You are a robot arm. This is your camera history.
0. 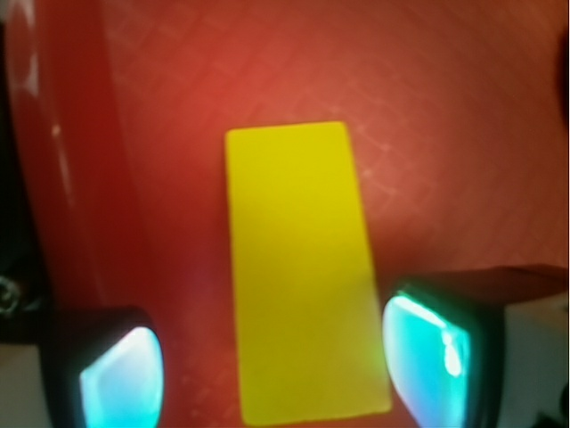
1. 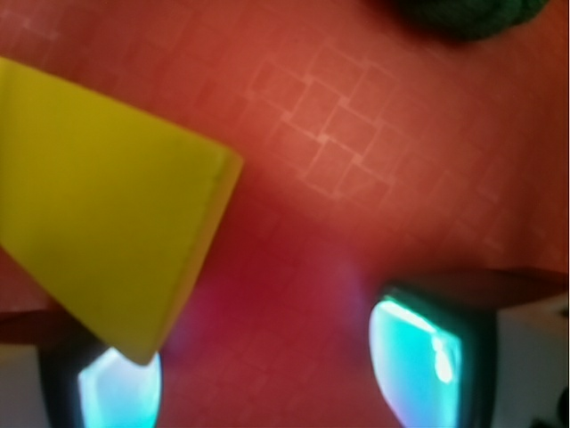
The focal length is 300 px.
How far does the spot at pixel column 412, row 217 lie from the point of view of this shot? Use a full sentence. The distance from the camera to the spot at pixel column 412, row 217 is 0.080 m.
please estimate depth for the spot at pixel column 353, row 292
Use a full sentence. Relative to the camera, the spot at pixel column 353, row 292 sits at a depth of 0.083 m.
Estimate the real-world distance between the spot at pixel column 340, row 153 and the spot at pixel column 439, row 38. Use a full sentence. A string stretched from the spot at pixel column 340, row 153 to the spot at pixel column 439, row 38 would measure 0.040 m.
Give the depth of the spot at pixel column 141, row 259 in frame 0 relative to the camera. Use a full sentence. The distance between the lens and the spot at pixel column 141, row 259 in frame 0 is 0.082 m.
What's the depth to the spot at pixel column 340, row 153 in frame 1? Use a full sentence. The spot at pixel column 340, row 153 in frame 1 has a depth from the camera of 0.077 m.
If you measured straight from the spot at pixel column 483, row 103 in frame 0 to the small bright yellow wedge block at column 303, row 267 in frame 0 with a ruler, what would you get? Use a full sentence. The vector from the spot at pixel column 483, row 103 in frame 0 to the small bright yellow wedge block at column 303, row 267 in frame 0 has a length of 0.074 m.
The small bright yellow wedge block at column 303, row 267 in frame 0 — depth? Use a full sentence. The small bright yellow wedge block at column 303, row 267 in frame 0 appears at a camera distance of 0.076 m.
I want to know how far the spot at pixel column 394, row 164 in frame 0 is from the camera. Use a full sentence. The spot at pixel column 394, row 164 in frame 0 sits 0.084 m from the camera.
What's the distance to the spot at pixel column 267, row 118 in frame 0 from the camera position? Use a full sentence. The image puts the spot at pixel column 267, row 118 in frame 0 at a depth of 0.080 m.
